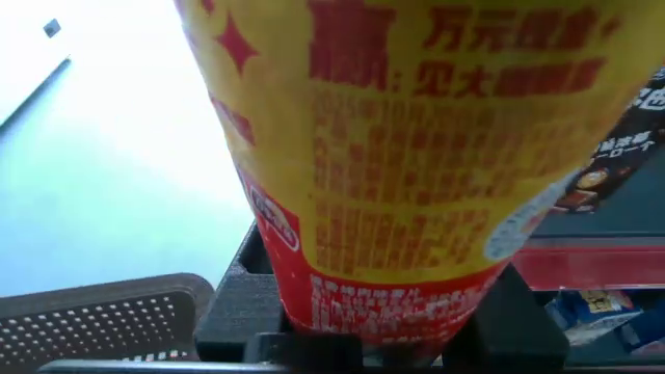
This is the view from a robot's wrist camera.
- Find the depth of the surface at (164, 350).
[A] 19 centimetres
[B] 10 centimetres
[C] 34 centimetres
- C
- If I'm looking through this camera, how far away is the surface at (188, 326)?
[A] 31 centimetres
[B] 100 centimetres
[C] 56 centimetres
- A
- How far do you reckon the surface at (188, 326) is from the surface at (164, 350)?
[A] 10 centimetres
[B] 30 centimetres
[C] 17 centimetres
[D] 5 centimetres
- D
